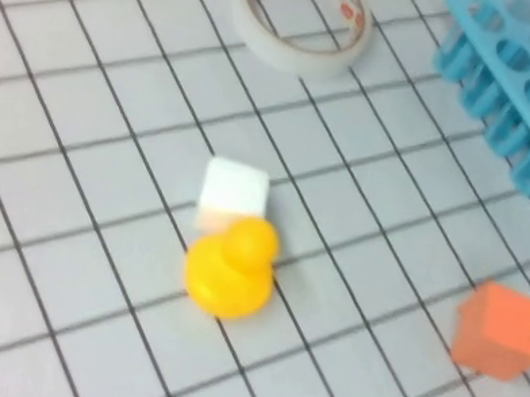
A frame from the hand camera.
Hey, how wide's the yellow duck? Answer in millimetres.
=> 44 mm
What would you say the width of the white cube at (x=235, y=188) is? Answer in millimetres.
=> 35 mm
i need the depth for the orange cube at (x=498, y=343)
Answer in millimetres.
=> 438 mm
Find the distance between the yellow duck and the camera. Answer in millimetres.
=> 415 mm
